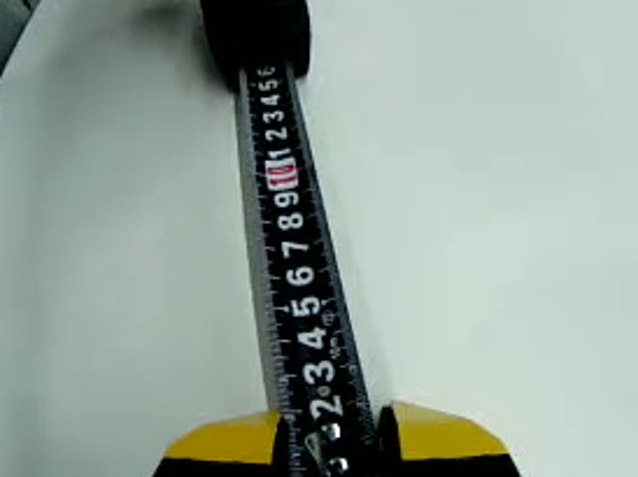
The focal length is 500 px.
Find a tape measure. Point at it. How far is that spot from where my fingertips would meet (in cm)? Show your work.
Where the fingertips would meet: pixel (337, 406), depth ≈ 12.5 cm
Tape measure: pixel (320, 399), depth ≈ 12.0 cm
Ahead = object depth − fingertip depth = 12.0 − 12.5 = -0.5 cm
Right of the fingertips ≈ -0.5 cm
Down from the fingertips ≈ -0.5 cm
Distance = √(ahead² + right² + down²) = √((-0.5)² + (-0.5)² + (-0.5)²) = 0.9 cm
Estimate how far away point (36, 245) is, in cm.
17.3
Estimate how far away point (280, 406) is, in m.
0.119
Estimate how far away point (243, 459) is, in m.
0.078
